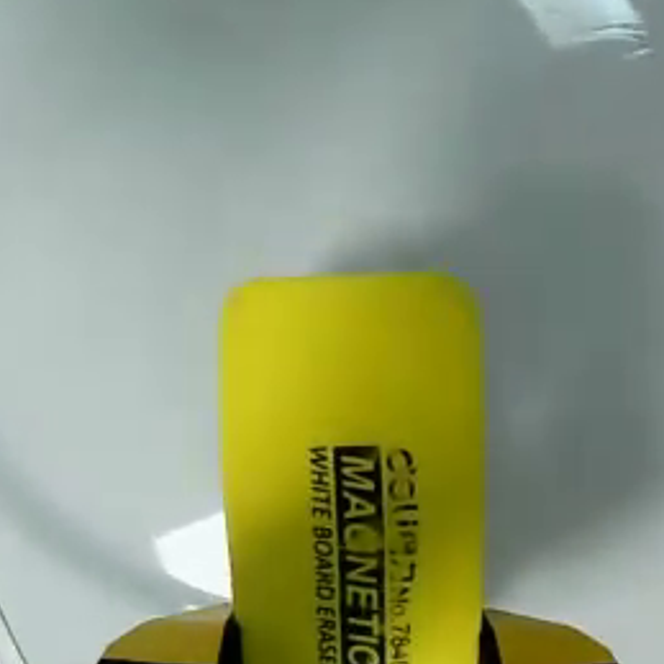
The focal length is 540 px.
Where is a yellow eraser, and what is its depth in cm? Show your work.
Position in the image: (349, 370)
Edges: (229, 533), (483, 533)
Span in pixels = 483 - 229 = 254 px
Physical span ≈ 4.3 cm
Depth = focal length * physical span / span in pixels = 540 * 4.3 / 254 = 9.1 cm
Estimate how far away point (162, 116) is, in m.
0.157
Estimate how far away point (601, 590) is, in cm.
14.5
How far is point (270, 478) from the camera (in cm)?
8.8
